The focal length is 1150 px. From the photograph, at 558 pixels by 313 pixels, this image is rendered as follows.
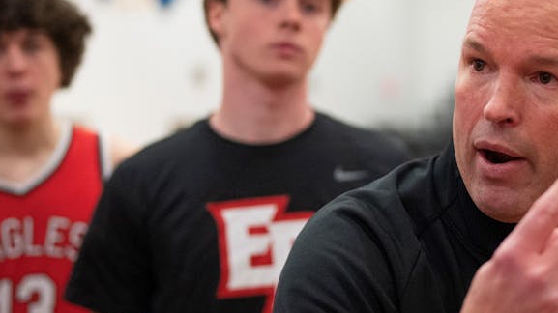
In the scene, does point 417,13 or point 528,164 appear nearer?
point 528,164

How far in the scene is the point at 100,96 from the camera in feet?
41.1

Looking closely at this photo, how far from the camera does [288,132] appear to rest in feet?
9.26

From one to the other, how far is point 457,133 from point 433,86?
1746cm

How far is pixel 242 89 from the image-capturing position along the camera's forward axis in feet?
9.32

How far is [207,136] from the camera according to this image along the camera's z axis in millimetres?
2796

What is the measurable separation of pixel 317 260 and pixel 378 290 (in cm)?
10

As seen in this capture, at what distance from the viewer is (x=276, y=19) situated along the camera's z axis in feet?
9.47

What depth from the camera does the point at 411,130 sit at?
15.5 m

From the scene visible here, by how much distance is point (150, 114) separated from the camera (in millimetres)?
13392

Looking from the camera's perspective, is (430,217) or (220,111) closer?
(430,217)

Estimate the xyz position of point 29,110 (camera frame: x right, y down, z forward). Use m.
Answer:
(-0.70, -0.13, 3.40)

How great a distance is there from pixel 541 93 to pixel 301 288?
0.47 meters

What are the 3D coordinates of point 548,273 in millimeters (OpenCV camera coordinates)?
(308, 134, 1293)

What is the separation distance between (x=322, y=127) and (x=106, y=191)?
0.54 metres

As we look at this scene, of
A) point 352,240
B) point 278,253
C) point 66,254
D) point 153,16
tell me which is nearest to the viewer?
point 352,240

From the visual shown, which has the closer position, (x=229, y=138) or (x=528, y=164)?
(x=528, y=164)

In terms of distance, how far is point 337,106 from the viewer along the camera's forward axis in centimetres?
1708

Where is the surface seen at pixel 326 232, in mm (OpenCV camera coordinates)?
(71, 113, 1729)

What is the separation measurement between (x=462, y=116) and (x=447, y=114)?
14821mm

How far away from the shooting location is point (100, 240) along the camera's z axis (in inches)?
106

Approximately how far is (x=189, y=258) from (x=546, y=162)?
1.08 m

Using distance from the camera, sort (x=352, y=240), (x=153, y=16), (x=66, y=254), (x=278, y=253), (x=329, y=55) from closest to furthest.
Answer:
(x=352, y=240)
(x=278, y=253)
(x=66, y=254)
(x=153, y=16)
(x=329, y=55)
